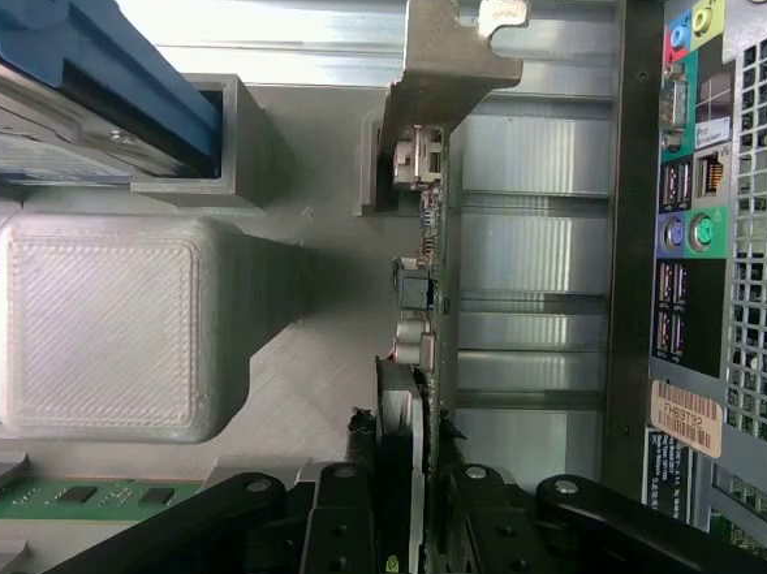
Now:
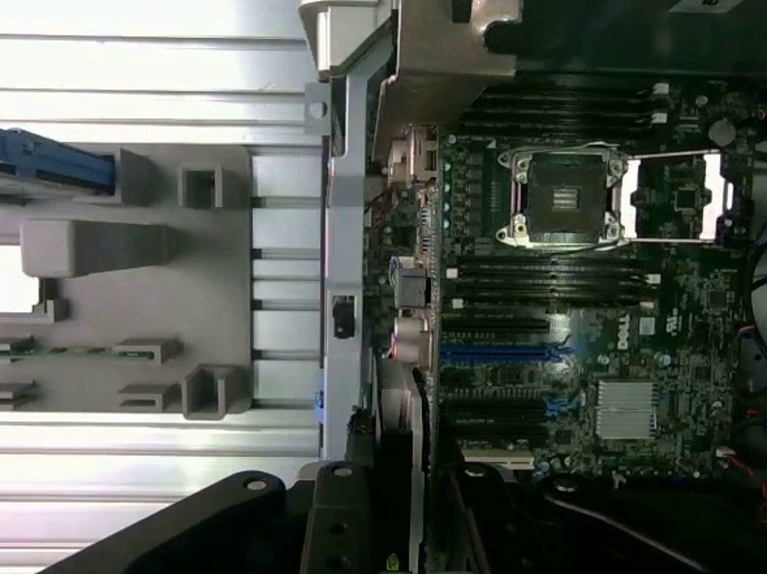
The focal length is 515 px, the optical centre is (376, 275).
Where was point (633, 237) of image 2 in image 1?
out of view
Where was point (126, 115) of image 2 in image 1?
[227, 35]
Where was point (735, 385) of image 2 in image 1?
out of view
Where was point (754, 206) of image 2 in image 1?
out of view
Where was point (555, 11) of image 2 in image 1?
out of view
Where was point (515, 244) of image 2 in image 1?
out of view
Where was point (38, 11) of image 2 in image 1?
out of view
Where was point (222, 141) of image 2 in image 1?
hidden
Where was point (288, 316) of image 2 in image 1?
[523, 426]
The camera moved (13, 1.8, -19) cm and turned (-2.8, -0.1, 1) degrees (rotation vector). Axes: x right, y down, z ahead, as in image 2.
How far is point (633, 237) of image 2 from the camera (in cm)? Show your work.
Same point in image 1: out of view, so can't triangulate
Depth by eye ~ 36.7 cm
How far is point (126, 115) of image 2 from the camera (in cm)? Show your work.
Same point in image 1: (227, 35)
Lens distortion: small
Without the rotation = (227, 35) rotated by (2.8, 0.1, -1) degrees = (220, 6)
Parallax in y = 6 - 115 = -109 px
Pixels from centre = 6 - 275 = -269 px
Depth = (focal length * move down - pixels from centre * move ahead) / parallax = (515 * 1.8 - (-269) * (-19)) / (-109) = (927 - 5111) / (-109) = -4184 / (-109) = 38.4 cm
